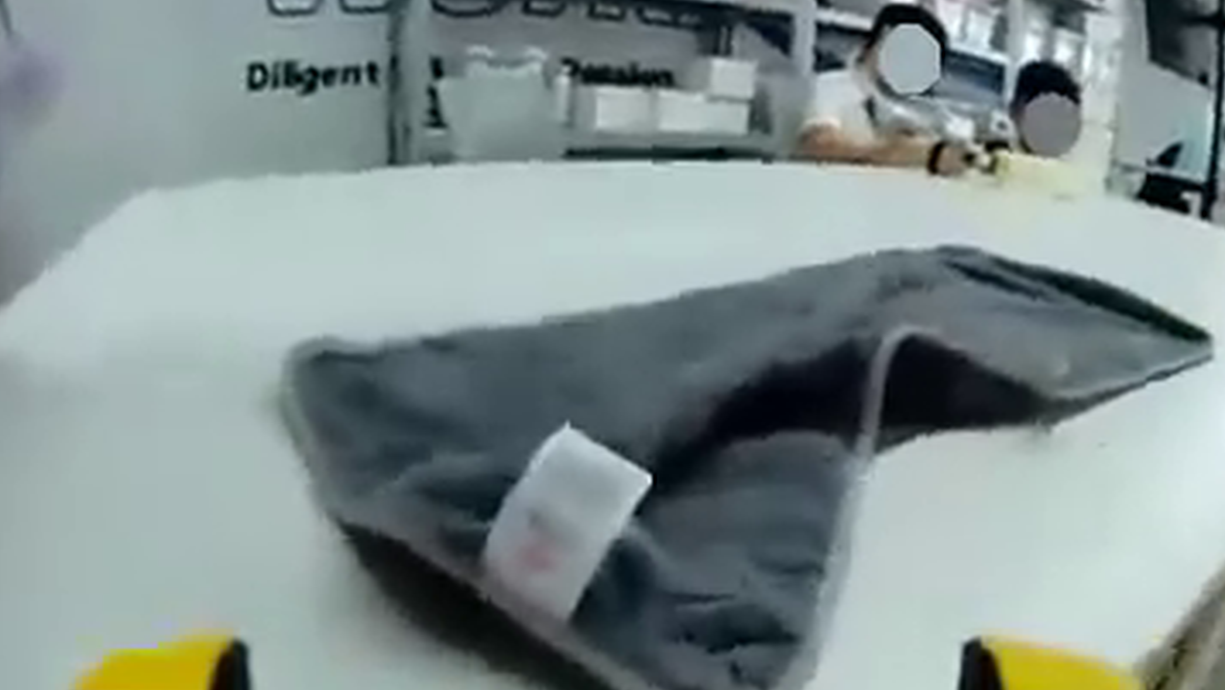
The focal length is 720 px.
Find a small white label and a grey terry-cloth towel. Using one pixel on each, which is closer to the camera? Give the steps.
Small white label: pixel (578, 492), depth ≈ 18.6 cm
Grey terry-cloth towel: pixel (756, 396), depth ≈ 32.5 cm
Depths: 18.6 < 32.5
Answer: small white label
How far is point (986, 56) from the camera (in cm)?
329.2
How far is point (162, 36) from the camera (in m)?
2.085
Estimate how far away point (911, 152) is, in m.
1.611
